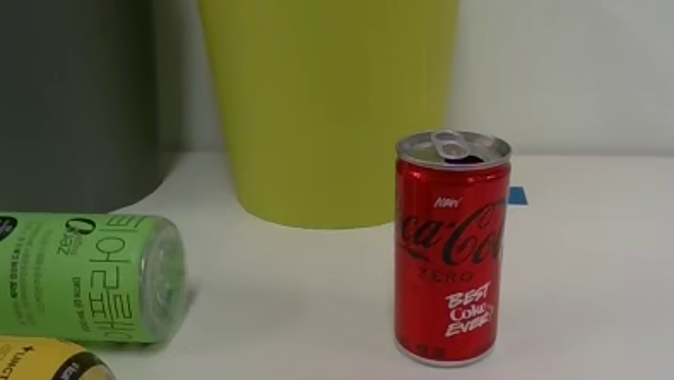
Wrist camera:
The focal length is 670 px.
Q1. Which has the larger distance to the camera, the tall yellow-green tapered bin or the red can?
A1. tall yellow-green tapered bin

Q2. Please, the length of the red can? Answer in inches.
A2. 4.4

Q3. the red can, width
Answer in inches.
A3. 1.9

Q4. What's the spatial distance between the red can at pixel column 450, row 219 and the tall yellow-green tapered bin at pixel column 324, row 17? Answer in inches.
A4. 7.1

